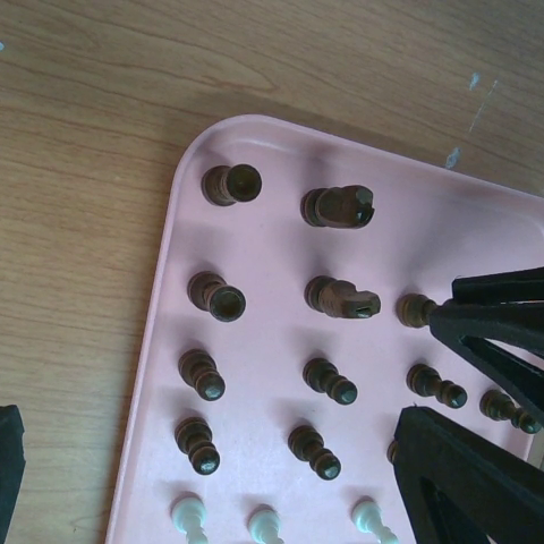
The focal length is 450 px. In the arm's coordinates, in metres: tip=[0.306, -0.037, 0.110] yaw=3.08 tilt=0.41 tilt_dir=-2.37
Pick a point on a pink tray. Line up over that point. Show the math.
Pink tray: at (443, 226)
Going straight down, the gripper lands at: (150, 334)
Offset right in the picture ≈ 0.149 m
Offset up in the picture ≈ 0.041 m
Picture right, in the arm's axes = (cos(yaw), sin(yaw)) = (cos(3.08), sin(3.08)) = (-0.998, 0.062)
Picture up, in the arm's axes = (-sin(yaw), cos(yaw)) = (-0.062, -0.998)
Move = offset right * picture right + offset up * picture up = 0.149 * (-0.998, 0.062) + 0.041 * (-0.062, -0.998) = (-0.151, -0.032) m
Goal = tip + move = (0.306, -0.037) + (-0.151, -0.032) = (0.155, -0.069) m
Distance to move = sqrt((-0.151)^2 + (-0.032)^2) = 0.154 m
Lined up before the move (within 0.02 m)? 0.154 >= 0.02, so no
